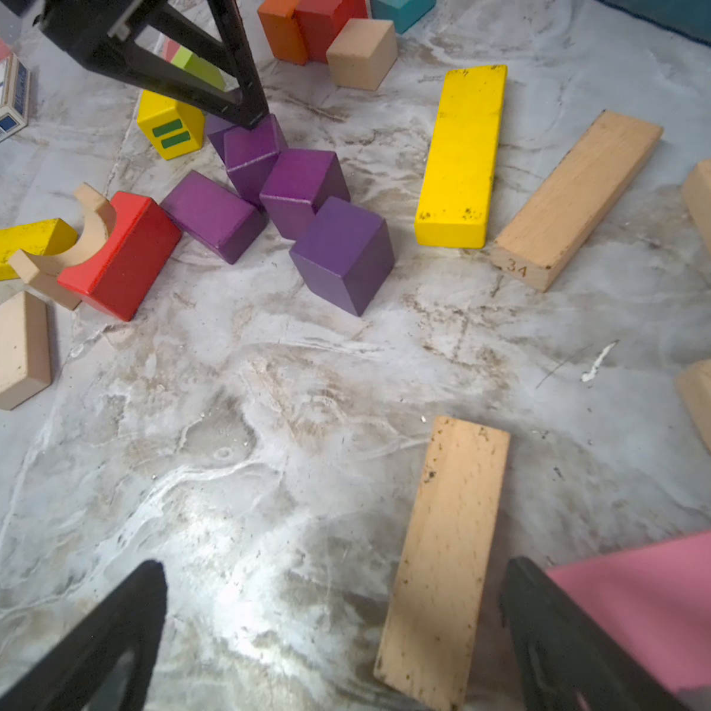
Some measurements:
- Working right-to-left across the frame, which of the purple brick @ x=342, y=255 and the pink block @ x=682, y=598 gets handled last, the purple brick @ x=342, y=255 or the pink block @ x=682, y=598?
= the purple brick
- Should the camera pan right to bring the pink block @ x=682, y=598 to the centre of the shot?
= yes
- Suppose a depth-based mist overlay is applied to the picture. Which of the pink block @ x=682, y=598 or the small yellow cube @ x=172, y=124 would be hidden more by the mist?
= the small yellow cube
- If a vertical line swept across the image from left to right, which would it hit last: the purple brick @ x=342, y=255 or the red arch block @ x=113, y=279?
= the purple brick
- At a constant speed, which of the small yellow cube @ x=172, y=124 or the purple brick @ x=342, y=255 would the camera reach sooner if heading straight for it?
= the purple brick
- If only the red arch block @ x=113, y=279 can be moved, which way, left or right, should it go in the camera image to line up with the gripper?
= right
